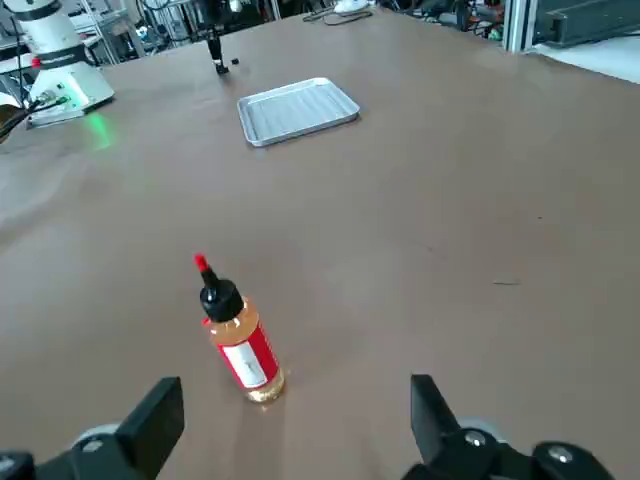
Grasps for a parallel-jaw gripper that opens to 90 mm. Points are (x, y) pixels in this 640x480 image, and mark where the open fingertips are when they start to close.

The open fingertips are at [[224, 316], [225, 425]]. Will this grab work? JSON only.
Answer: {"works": false, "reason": "misses"}

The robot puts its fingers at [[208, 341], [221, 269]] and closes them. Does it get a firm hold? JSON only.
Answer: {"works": true}

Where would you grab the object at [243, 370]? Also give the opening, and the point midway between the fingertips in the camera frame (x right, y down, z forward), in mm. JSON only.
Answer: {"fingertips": [[184, 311], [259, 289]], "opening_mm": 47, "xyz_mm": [-60, 35, 234]}

